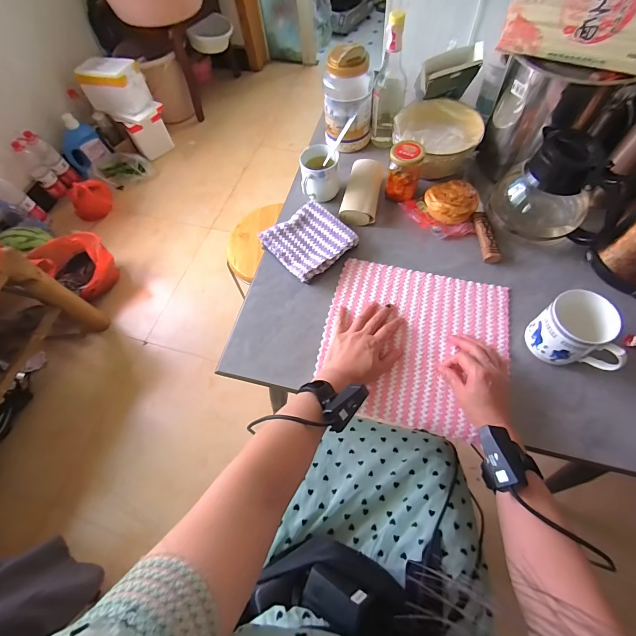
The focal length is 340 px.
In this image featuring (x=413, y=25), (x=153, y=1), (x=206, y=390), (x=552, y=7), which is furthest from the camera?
(x=153, y=1)

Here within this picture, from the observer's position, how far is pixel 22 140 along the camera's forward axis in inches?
57.19

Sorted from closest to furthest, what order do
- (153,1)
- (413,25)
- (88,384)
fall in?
(413,25), (88,384), (153,1)

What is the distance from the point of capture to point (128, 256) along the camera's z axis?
1453mm

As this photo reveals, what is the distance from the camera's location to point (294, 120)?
5.638ft

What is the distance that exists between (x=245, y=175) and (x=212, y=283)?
61.4 centimetres

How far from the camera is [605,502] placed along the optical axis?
1.018 meters

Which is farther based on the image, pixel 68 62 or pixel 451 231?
pixel 68 62

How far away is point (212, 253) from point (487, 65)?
3.695 ft

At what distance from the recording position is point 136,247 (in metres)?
1.481

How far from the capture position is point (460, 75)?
63.1cm

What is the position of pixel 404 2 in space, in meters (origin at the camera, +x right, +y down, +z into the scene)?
(0.183, -0.670, 0.714)

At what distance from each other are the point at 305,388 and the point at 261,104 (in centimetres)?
193.3

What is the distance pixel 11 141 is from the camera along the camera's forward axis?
56.16 inches

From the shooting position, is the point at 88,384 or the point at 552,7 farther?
the point at 88,384

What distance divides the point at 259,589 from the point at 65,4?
225.7 centimetres

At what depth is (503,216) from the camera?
2.037ft

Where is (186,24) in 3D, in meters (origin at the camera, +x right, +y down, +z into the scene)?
(-0.612, -1.365, 1.563)

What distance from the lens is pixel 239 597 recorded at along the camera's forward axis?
25.7 cm

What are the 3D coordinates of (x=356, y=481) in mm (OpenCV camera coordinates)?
(66, 280, 574)

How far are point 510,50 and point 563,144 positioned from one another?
181 mm

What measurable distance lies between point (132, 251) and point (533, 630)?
1644 mm

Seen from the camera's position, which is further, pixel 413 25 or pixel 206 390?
pixel 206 390
